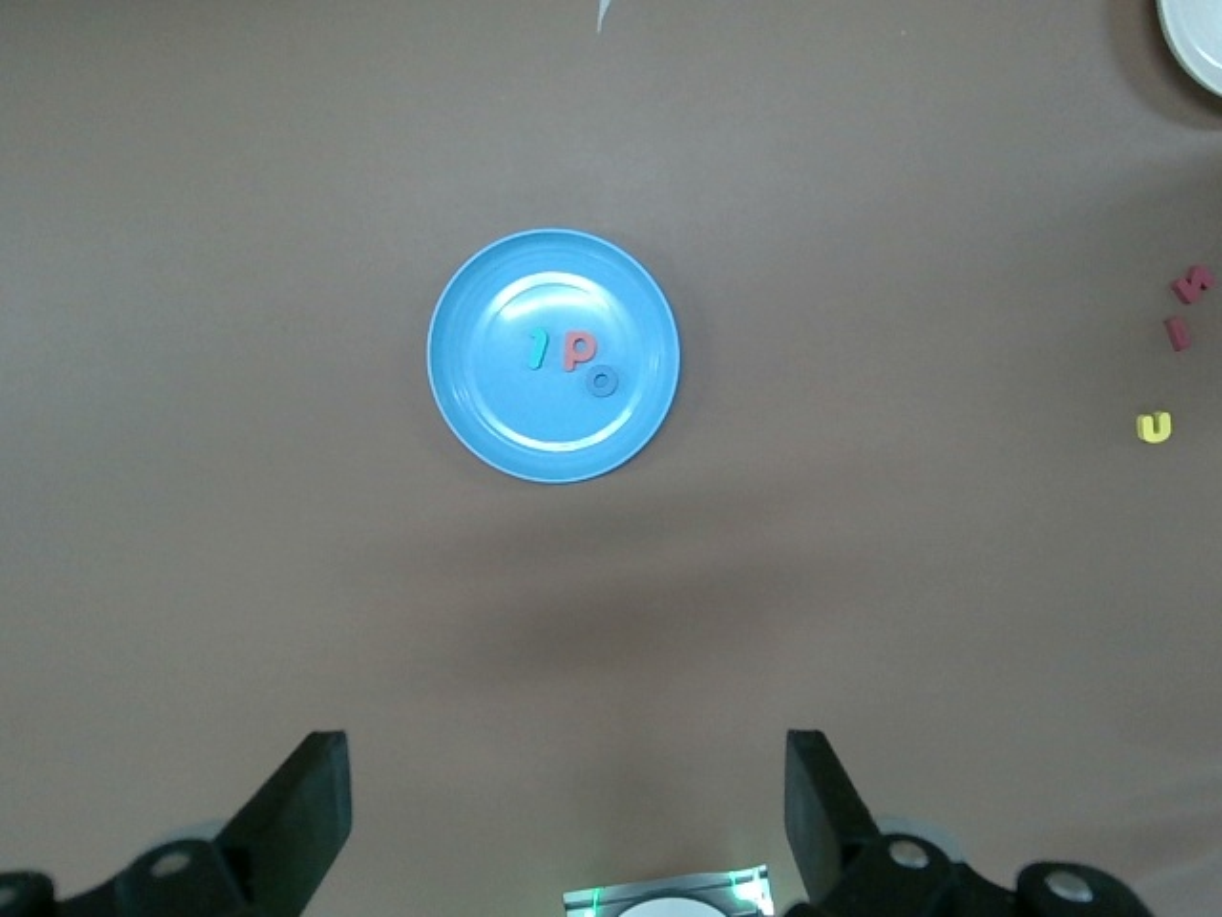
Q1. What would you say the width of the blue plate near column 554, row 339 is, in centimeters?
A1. 19.7 cm

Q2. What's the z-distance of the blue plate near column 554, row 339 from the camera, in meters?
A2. 0.595 m

